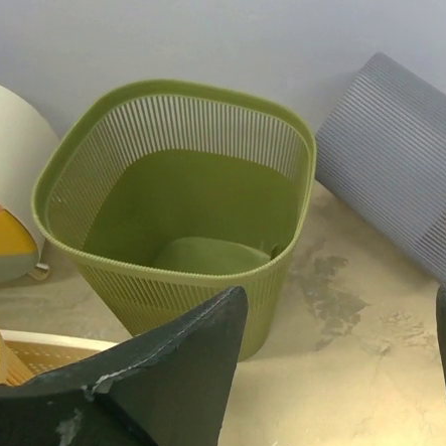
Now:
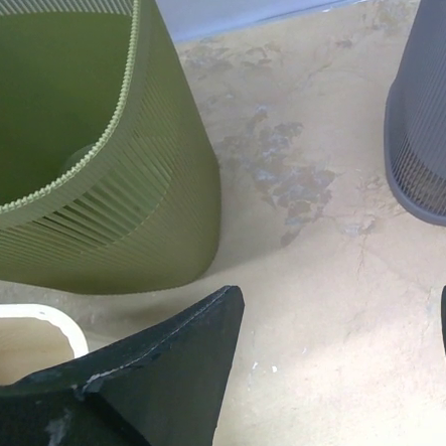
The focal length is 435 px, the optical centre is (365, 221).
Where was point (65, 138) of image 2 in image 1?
[178, 229]
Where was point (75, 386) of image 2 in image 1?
on the gripper
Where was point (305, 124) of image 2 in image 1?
[350, 260]
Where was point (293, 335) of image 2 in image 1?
[310, 425]
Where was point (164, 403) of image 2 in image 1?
on the gripper
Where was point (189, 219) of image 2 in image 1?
[270, 311]
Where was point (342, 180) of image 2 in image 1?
[370, 309]
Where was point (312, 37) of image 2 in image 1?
hidden
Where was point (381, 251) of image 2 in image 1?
[391, 371]
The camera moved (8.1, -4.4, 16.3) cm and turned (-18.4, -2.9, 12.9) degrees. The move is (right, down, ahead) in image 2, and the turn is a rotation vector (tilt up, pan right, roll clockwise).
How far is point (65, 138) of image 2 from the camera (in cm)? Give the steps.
In image 1: (178, 229)
Lens distortion: small
Corrected for the turn = (178, 229) rotated by (18.4, 2.9, -12.9) degrees = (189, 128)
Disparity in x = 189 − 65 = 124 px
Pixels from centre = 189 − 365 = -176 px
Depth = (focal length × move right − pixels from centre × move ahead) / disparity = (435 × 8.1 − (-176) × 16.3) / 124 = (3523.5 − (-2868.8)) / 124 = 6392.3 / 124 = 51.6 cm
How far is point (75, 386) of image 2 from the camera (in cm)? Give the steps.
In image 1: it moves with the camera, so can't triangulate
Depth by eye ≈ 6.5 cm
